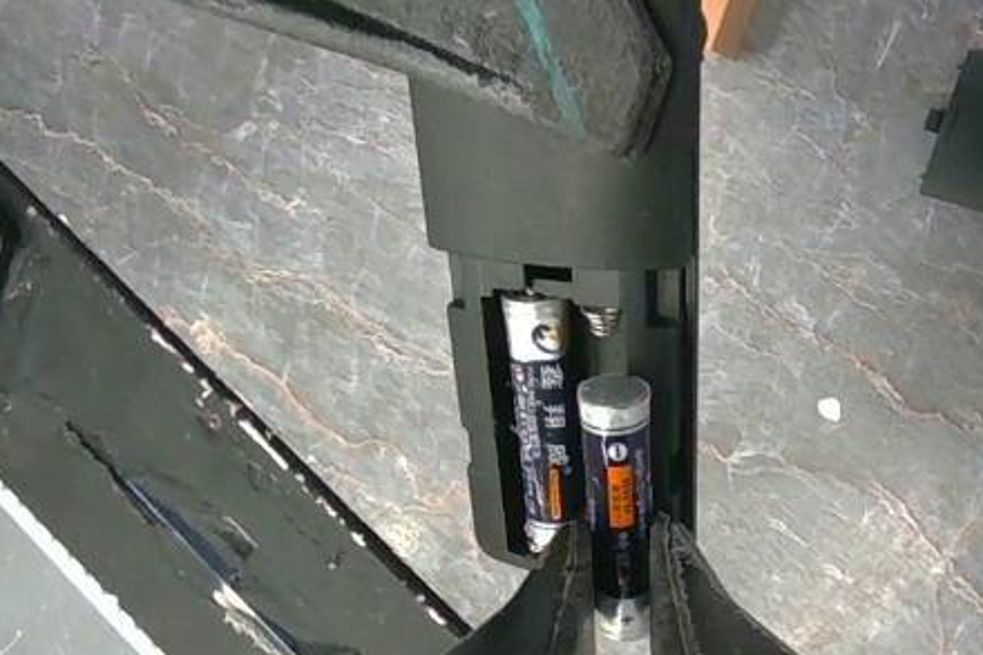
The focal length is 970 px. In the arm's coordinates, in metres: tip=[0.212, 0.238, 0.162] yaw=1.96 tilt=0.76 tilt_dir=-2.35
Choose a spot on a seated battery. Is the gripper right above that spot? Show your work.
Seated battery: at (537, 428)
Going straight down, the gripper lands at: (623, 540)
Error right in the image ≈ -0.012 m
Error up in the image ≈ 0.018 m
Image right, in the arm's axes = (cos(yaw), sin(yaw)) = (cos(1.96), sin(1.96)) = (-0.379, 0.925)
Image up, in the arm's axes = (-sin(yaw), cos(yaw)) = (-0.925, -0.379)
Move = error right × image right + error up × image up = -0.012 × (-0.379, 0.925) + 0.018 × (-0.925, -0.379) = (-0.012, -0.018) m
New position = tip + move = (0.212, 0.238) + (-0.012, -0.018) = (0.200, 0.220) m
Length of the move = √((-0.012)² + (-0.018)²) = 0.022 m
Lined up (within 0.02 m)? 0.022 ≥ 0.02, so no
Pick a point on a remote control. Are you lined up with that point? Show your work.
Remote control: at (552, 204)
Going straight down, the gripper lands at: (623, 540)
Error right in the image ≈ -0.003 m
Error up in the image ≈ 0.051 m
Image right, in the arm's axes = (cos(yaw), sin(yaw)) = (cos(1.96), sin(1.96)) = (-0.379, 0.925)
Image up, in the arm's axes = (-sin(yaw), cos(yaw)) = (-0.925, -0.379)
Move = error right × image right + error up × image up = -0.003 × (-0.379, 0.925) + 0.051 × (-0.925, -0.379) = (-0.046, -0.022) m
New position = tip + move = (0.212, 0.238) + (-0.046, -0.022) = (0.166, 0.216) m
Length of the move = √((-0.046)² + (-0.022)²) = 0.051 m
Lined up (within 0.02 m)? 0.051 ≥ 0.02, so no
